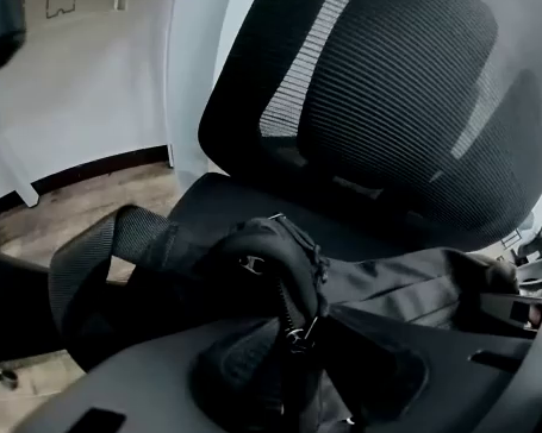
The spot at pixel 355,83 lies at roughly 111 mm from the camera.
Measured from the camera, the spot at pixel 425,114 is 109 mm away.
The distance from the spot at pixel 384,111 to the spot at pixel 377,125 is 14 mm.
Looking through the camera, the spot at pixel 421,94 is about 100 mm away.
